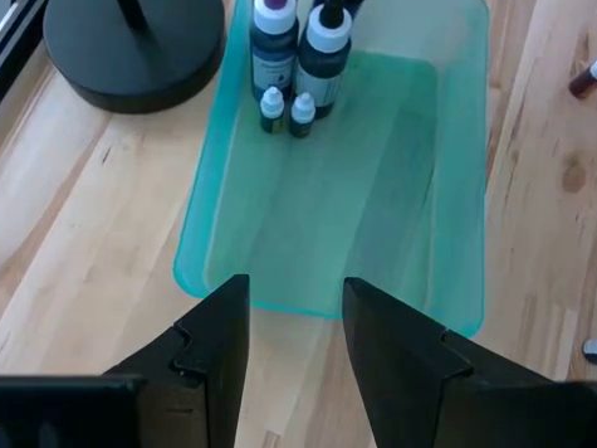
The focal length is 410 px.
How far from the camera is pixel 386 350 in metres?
0.08

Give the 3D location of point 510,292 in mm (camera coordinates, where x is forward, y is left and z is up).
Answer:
(320, -160, -52)

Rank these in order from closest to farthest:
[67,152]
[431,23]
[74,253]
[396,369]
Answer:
[396,369], [74,253], [67,152], [431,23]

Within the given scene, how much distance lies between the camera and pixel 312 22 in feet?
0.85

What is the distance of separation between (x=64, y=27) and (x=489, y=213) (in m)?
0.38

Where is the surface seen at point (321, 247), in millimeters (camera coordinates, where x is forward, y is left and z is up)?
(318, -17, -18)

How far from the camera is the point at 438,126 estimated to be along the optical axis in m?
0.36

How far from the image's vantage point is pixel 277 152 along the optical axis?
337 mm

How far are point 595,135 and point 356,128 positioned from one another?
8.05 inches

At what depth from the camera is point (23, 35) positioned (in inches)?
13.16

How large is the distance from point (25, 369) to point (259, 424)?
6.75 inches

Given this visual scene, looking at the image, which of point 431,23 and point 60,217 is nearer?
point 60,217

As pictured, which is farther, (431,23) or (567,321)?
(431,23)

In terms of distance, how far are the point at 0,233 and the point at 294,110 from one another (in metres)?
0.25

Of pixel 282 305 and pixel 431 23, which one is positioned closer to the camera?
pixel 282 305

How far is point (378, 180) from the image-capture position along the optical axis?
0.34m

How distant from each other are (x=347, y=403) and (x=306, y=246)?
0.381 feet

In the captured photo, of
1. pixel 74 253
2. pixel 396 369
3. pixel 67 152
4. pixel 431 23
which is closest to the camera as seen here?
pixel 396 369

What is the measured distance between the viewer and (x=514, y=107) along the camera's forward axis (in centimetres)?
36.7

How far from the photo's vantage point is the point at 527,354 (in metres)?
0.31

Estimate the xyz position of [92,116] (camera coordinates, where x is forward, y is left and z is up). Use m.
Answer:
(0.334, 0.176, 0.092)

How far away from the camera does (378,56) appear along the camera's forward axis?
1.220 ft

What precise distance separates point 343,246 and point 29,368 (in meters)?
0.25
